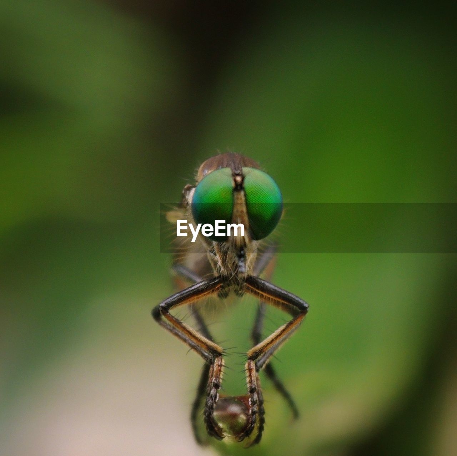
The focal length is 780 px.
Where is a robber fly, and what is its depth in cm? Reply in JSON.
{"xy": [227, 276], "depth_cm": 2.8}
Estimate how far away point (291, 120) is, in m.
0.036
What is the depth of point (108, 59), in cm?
3.9
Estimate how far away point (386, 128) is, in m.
0.033
